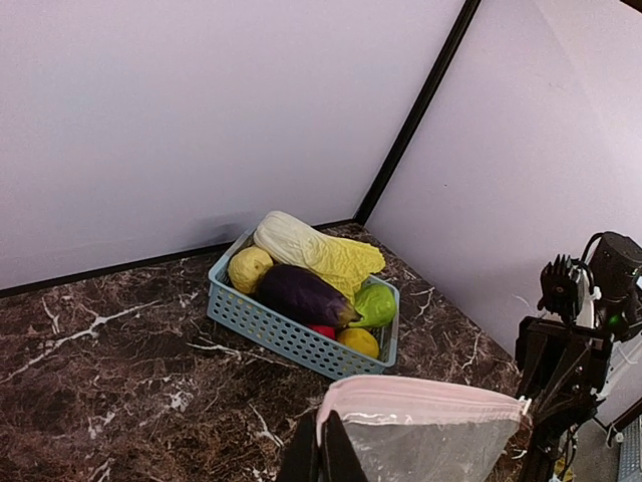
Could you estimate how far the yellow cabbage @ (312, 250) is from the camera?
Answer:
51.0 centimetres.
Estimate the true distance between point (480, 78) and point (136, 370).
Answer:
97.6 centimetres.
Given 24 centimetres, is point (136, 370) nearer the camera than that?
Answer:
No.
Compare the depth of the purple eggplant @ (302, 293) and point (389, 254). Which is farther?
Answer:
Point (389, 254).
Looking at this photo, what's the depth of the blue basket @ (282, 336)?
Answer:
48.0 centimetres.
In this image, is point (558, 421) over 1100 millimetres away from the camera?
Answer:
No.
